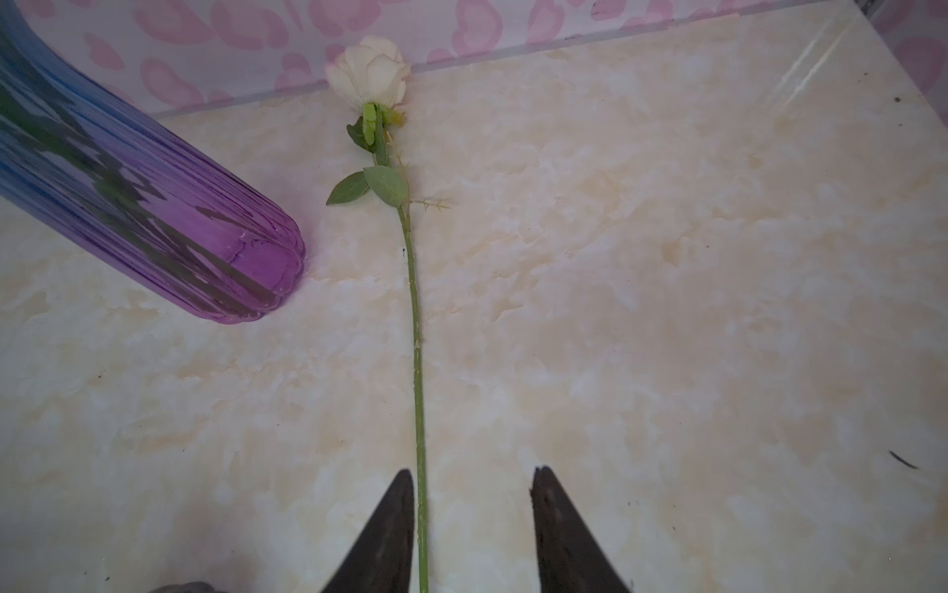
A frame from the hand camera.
Prompt: From the viewpoint of the camera, is the cream-budded rose to the right or left of the purple vase?
Response: right

Prompt: Okay, so there's the cream-budded rose. Is the purple vase closer to the camera than that, or farther?
Response: closer

Prompt: Which vertical direction in image space increases the gripper's clearance from the cream-budded rose?
Response: down

Prompt: Judging by the image, which way, down or up, should the purple vase go to reach the cream-budded rose?
Response: up

